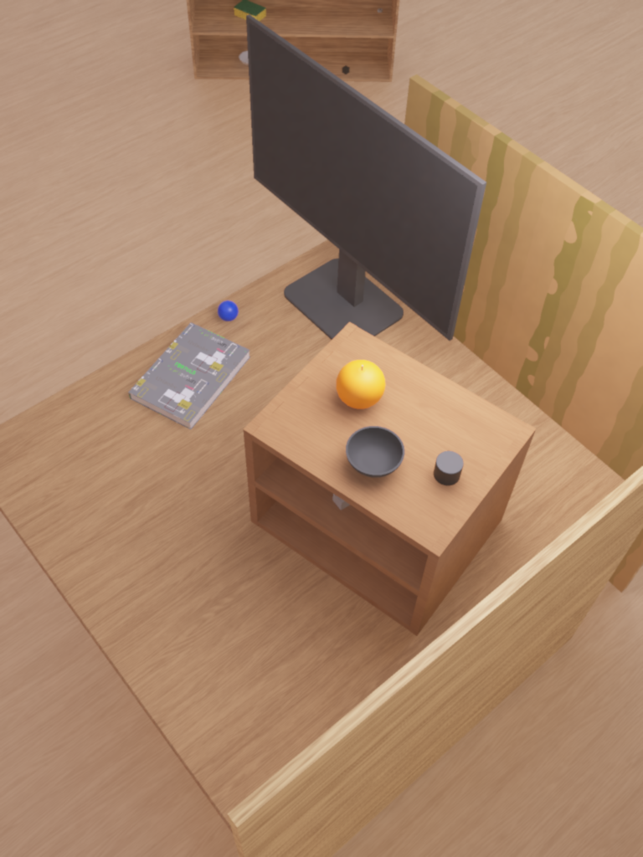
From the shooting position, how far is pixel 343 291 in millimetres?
1876

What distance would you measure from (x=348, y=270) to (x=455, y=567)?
0.684 m

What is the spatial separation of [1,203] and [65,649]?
1.609 m

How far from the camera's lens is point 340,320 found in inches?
72.97

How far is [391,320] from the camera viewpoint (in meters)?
1.858

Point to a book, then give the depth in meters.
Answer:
[189,375], 1.747 meters

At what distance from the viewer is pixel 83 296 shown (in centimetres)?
275.5

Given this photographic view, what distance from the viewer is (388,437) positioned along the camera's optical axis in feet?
4.371

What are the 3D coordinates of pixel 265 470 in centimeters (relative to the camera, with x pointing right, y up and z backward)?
(-9.1, -6.9, -147.4)

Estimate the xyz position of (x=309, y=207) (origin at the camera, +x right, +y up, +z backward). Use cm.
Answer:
(-2.4, 43.7, -178.5)

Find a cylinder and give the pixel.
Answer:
(448, 468)

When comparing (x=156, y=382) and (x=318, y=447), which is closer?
(x=318, y=447)

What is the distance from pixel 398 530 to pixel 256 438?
25.7cm

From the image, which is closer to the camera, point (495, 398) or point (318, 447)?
point (318, 447)

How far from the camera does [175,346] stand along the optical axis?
1789 millimetres

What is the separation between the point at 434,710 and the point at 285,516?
411 millimetres

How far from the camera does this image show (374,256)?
5.554 feet

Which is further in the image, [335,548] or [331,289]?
[331,289]

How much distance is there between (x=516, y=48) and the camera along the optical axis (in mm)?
3578
